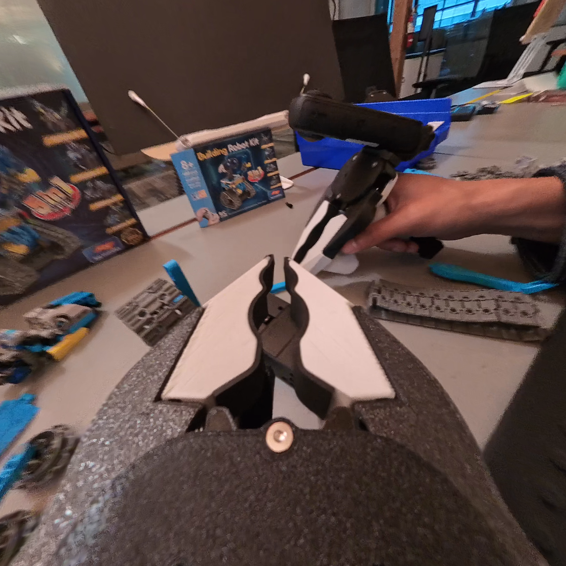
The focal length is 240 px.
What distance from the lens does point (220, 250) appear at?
0.377 metres

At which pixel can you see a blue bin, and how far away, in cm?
(321, 154), 58.3 cm

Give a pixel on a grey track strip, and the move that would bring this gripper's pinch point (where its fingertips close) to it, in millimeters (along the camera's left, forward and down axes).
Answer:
(453, 309), offset (-155, 63, 38)

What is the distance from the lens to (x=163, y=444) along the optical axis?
50 millimetres

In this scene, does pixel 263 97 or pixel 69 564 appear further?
pixel 263 97

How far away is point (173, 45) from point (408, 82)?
5082 mm

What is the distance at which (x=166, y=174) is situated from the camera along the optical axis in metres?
3.320

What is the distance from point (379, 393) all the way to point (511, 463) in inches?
5.64

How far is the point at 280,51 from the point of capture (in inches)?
16.39

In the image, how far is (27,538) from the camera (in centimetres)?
14.3

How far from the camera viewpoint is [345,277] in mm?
290

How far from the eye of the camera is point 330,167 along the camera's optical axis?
58.9cm

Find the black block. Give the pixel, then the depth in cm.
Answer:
[275, 333], 20.6 cm

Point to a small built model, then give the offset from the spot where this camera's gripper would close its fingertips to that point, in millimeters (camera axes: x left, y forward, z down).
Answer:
(46, 333), offset (245, 93, 67)

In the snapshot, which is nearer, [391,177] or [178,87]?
[391,177]

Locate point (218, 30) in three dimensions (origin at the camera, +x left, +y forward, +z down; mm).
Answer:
(102, 375, -400)

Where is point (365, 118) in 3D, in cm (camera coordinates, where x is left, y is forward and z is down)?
(-6.6, 18.8, -13.0)

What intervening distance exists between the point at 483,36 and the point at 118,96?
22.270ft

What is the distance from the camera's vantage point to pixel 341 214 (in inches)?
9.39

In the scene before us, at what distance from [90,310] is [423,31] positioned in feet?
15.326

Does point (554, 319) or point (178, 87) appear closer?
point (554, 319)

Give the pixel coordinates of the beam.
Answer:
[277, 288]
